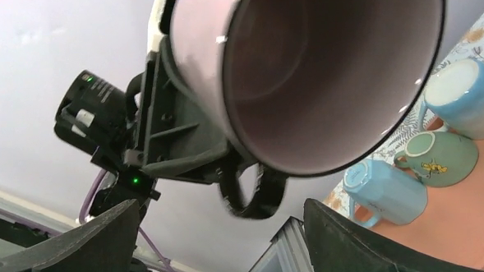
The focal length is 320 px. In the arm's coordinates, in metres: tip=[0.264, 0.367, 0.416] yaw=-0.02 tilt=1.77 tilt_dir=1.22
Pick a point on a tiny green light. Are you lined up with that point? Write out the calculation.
Tiny green light: pixel (135, 180)
Going straight down, the gripper lands at: (231, 211)
Error right in the image ≈ -0.116 m
Error up in the image ≈ 0.159 m
Image right, in the arm's axes = (cos(yaw), sin(yaw)) = (cos(-0.02), sin(-0.02)) = (1.000, -0.020)
Image up, in the arm's axes = (-sin(yaw), cos(yaw)) = (0.020, 1.000)
Move = error right · image right + error up · image up = -0.116 · (1.000, -0.020) + 0.159 · (0.020, 1.000) = (-0.113, 0.161) m
Target = tip + move = (0.264, 0.367) + (-0.113, 0.161) = (0.151, 0.528) m
Length of the move = √((-0.113)² + 0.161²) = 0.197 m
Lined up (within 0.02 m)? 0.197 ≥ 0.02, so no
